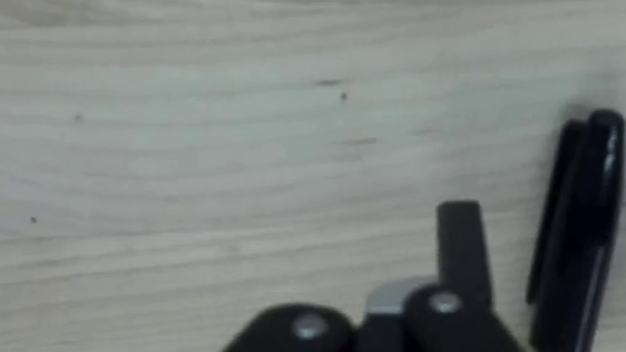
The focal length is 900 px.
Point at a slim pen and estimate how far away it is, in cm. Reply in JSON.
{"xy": [587, 240], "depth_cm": 17.4}
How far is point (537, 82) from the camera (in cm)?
17.4
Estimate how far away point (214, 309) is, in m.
0.18
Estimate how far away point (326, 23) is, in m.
0.17
